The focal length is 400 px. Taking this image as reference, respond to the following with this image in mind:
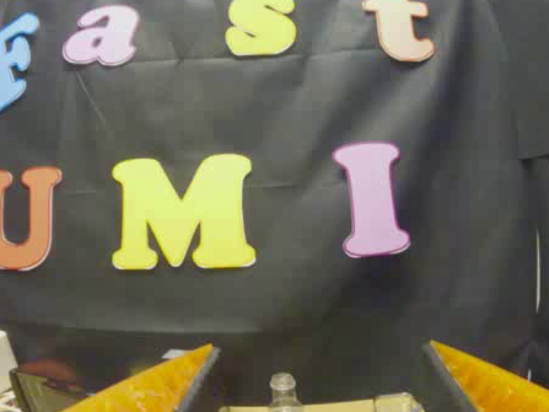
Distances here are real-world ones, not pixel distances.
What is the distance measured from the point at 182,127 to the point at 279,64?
0.308m

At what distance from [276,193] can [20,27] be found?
996mm

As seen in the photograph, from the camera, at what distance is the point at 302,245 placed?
906 mm

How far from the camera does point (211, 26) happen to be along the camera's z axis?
3.201 ft

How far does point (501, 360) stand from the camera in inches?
33.34

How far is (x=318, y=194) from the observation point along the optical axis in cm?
91.9

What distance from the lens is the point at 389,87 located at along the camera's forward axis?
955mm

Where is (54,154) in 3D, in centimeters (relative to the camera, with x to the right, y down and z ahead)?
(-59.1, -15.0, 92.9)

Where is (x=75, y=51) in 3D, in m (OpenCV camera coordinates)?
(-0.583, -0.492, 0.947)

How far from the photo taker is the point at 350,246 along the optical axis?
35.58 inches

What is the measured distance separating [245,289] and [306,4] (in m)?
0.886

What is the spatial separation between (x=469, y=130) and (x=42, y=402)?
1.175m

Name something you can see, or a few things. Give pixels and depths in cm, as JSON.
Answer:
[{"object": "oven", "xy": [42, 390], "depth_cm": 50.8}]

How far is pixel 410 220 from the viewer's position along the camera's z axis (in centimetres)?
90.9

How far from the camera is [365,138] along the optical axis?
935mm
